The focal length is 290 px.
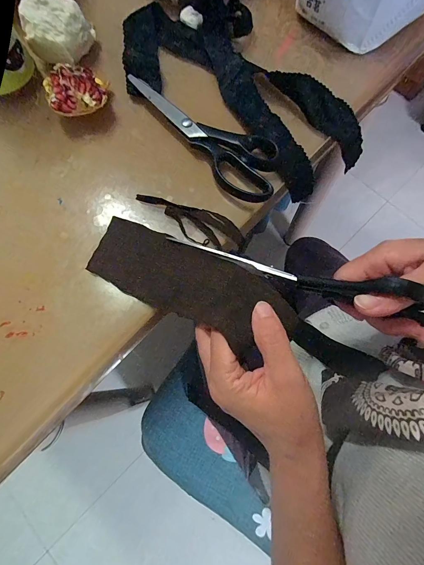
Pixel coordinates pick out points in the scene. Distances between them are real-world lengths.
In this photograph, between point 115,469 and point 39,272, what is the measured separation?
3.344ft

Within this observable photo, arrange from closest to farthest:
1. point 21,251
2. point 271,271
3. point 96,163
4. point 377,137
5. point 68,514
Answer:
point 271,271, point 21,251, point 96,163, point 68,514, point 377,137

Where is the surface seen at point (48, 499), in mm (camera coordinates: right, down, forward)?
(-506, 669, 931)

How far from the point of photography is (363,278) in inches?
8.74

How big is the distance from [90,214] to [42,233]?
0.050 meters

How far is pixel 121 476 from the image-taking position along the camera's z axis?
1.036 meters

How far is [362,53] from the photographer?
0.360m

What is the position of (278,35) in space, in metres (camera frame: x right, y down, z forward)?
(0.086, -0.316, 0.370)

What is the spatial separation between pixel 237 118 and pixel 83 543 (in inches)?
47.43

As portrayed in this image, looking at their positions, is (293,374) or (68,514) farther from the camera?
(68,514)

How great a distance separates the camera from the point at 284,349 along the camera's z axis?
7.56 inches

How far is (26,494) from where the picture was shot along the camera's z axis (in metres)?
0.912

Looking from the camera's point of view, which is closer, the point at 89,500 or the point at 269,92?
the point at 269,92

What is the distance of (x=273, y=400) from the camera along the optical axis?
0.194 m

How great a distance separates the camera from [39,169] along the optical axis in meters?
0.310

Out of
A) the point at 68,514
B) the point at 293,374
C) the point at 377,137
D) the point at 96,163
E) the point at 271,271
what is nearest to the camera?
the point at 293,374

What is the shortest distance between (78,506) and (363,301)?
114.9 cm

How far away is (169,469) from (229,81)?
595 millimetres

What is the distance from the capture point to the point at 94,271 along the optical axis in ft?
0.908

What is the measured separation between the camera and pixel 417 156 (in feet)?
4.021

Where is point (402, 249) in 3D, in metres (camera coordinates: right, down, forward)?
(0.133, -0.024, 0.205)

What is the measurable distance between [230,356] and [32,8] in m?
0.412

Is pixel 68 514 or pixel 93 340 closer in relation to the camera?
pixel 93 340
